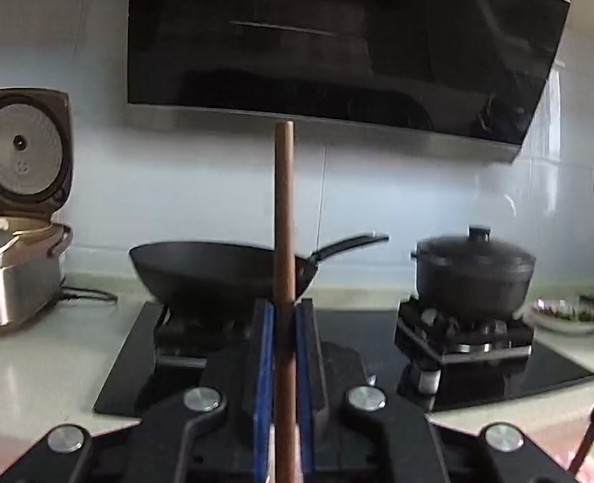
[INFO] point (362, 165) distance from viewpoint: 40.0 inches
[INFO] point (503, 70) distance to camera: 32.6 inches
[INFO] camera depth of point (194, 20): 27.9 inches
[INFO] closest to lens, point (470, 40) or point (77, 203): point (470, 40)
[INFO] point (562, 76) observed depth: 42.7 inches
